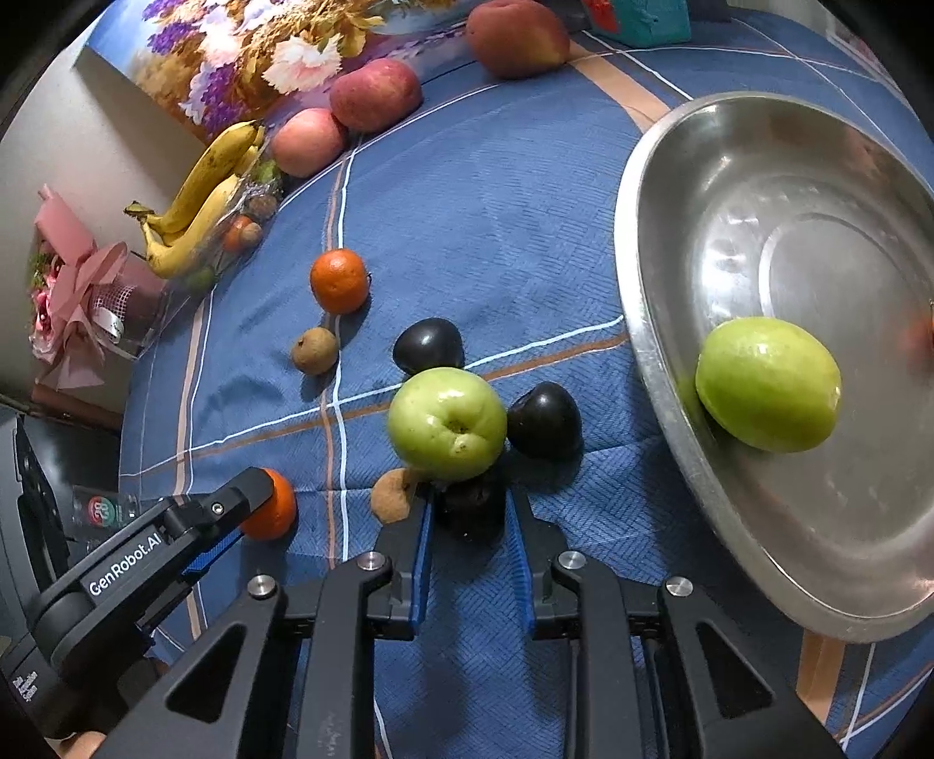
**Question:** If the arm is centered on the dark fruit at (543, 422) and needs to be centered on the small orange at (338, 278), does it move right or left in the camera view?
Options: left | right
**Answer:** left

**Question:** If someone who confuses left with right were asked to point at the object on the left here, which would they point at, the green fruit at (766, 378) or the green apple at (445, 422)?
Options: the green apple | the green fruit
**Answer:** the green fruit

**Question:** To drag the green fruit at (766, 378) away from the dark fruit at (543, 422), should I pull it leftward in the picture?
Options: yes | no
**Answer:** no

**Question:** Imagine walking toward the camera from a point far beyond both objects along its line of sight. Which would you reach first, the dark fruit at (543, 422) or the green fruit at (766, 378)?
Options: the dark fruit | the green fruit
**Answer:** the dark fruit

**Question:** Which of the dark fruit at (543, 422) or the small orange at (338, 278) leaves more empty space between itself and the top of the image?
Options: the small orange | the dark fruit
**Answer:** the dark fruit

